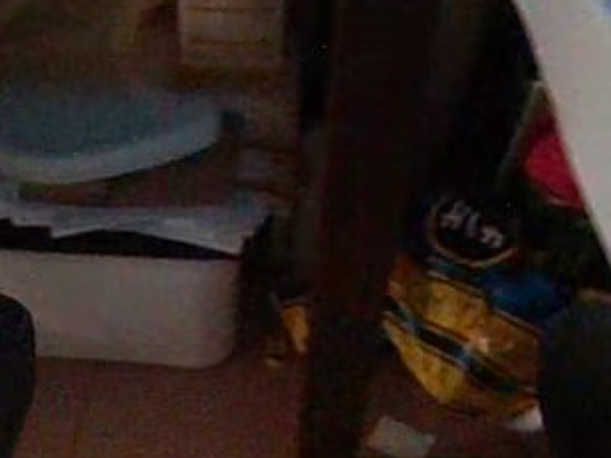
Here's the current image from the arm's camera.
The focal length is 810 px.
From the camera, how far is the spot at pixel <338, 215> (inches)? Close to 23 in.
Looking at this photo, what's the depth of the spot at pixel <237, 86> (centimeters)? The camera is 98 cm from the spot at pixel <237, 86>.
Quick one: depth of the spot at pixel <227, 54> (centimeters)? 101 cm from the camera.
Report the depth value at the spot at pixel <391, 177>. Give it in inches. Roughly 22 in from the viewpoint.
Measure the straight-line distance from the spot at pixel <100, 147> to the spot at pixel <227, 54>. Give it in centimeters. Roughly 22 cm in a straight line.
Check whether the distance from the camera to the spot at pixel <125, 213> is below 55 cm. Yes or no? no
